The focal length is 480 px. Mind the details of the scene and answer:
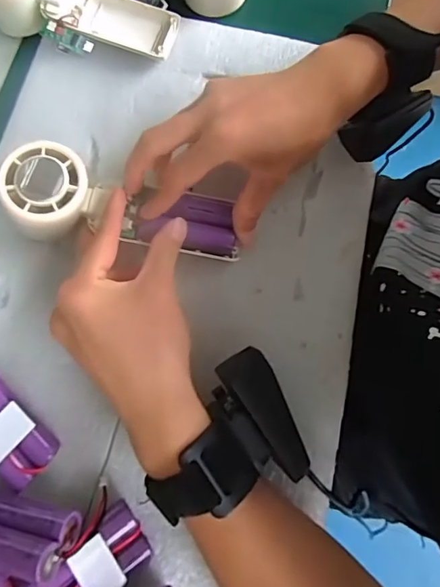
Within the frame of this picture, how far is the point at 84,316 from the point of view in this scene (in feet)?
0.867

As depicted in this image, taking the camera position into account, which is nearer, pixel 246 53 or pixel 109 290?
pixel 109 290

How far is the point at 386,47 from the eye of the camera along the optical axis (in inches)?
11.11

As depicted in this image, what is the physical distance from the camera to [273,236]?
347 millimetres

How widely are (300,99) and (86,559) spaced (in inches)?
11.07

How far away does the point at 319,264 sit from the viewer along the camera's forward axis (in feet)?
1.129

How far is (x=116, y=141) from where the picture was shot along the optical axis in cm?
34.6

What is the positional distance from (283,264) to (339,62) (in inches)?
5.50

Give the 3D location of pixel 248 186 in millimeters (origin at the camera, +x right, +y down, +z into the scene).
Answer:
(17, -72, 305)

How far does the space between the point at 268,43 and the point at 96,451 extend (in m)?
0.323

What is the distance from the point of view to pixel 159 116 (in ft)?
1.152

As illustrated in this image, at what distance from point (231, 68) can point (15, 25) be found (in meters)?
0.180

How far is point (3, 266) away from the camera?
13.03 inches

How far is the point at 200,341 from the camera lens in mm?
327

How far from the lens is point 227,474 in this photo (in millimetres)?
264

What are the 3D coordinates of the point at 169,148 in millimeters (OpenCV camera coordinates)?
(-33, -93, 288)

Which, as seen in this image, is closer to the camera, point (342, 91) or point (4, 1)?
point (342, 91)

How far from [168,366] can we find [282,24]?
302mm

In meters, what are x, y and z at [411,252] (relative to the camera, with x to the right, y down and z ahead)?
(0.141, -0.036, 0.373)

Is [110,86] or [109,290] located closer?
[109,290]

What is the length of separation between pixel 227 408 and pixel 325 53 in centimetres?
22.1
